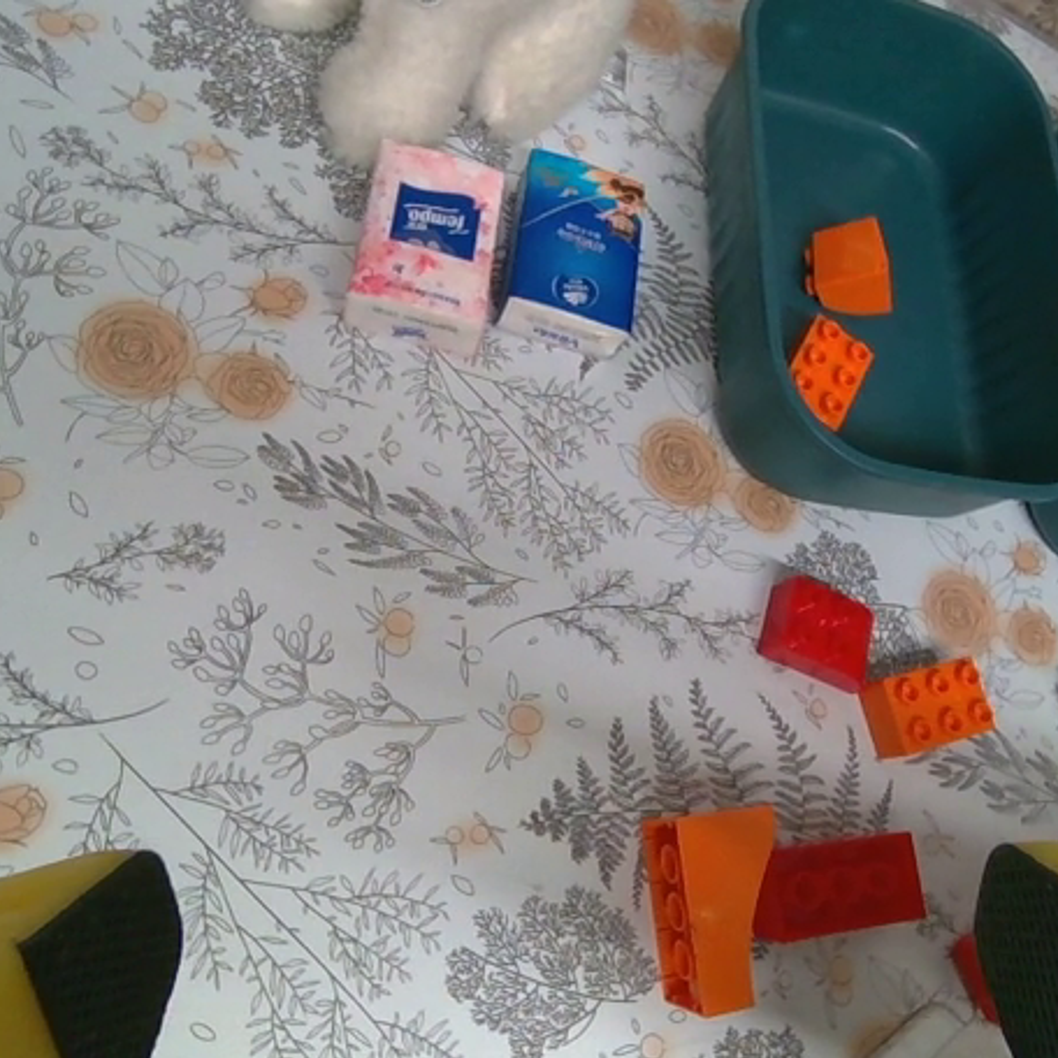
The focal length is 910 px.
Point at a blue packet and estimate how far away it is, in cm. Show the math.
Position in the image: (576, 233)
Opposite edges: (513, 243), (639, 262)
Span in the image = sqrt((639 - 513)^2 + (262 - 243)^2) = 127 px
Actual span: about 5.3 cm
Depth = focal length * actual span / span in the image = 910 * 5.3 / 127 = 38.0 cm
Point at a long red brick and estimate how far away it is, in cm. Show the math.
Position in the image: (838, 885)
Opposite edges: (831, 841), (841, 933)
Span in the image = sqrt((841 - 831)^2 + (933 - 841)^2) = 93 px
Actual span: about 3.2 cm
Depth = focal length * actual span / span in the image = 910 * 3.2 / 93 = 31.3 cm
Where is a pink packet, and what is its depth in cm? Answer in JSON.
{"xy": [425, 226], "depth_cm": 34.4}
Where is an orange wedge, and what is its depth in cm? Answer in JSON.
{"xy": [706, 906], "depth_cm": 30.1}
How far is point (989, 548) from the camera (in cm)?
42.5
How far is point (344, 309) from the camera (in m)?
0.341
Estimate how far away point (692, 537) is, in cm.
37.5
